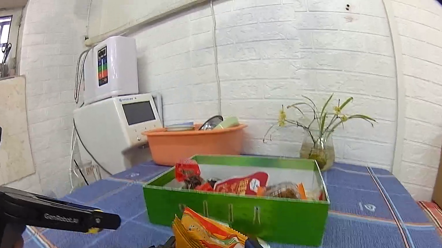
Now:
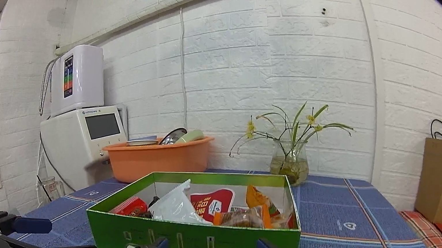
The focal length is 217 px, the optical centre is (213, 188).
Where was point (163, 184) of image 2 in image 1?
[206, 166]
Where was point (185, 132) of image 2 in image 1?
[221, 119]
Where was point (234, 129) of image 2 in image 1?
[266, 117]
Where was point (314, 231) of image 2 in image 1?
[339, 210]
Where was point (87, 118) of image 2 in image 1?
[124, 106]
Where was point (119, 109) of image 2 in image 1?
[153, 96]
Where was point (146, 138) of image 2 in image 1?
[182, 124]
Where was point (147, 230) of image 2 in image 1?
[202, 201]
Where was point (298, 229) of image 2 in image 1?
[328, 203]
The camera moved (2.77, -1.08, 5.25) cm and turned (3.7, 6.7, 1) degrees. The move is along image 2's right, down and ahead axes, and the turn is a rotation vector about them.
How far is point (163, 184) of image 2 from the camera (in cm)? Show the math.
Same point in image 1: (206, 166)
Lens distortion: small
Corrected for the turn = (206, 166) rotated by (-3.7, -6.7, -1) degrees = (180, 180)
Shift in x = 180 − 163 = 17 px
Pixels from centre = 180 − 213 = -33 px
Depth = (focal length × move right − pixels from centre × move ahead) ÷ shift = (217 × 2.77 − (-33) × 5.25) ÷ 17 = (601.09 − (-173.25)) ÷ 17 = 774.34 ÷ 17 = 45.5 cm
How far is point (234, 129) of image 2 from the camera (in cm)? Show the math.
Same point in image 1: (266, 117)
Lens distortion: too large to triangulate
Depth by eye ≈ 71.3 cm
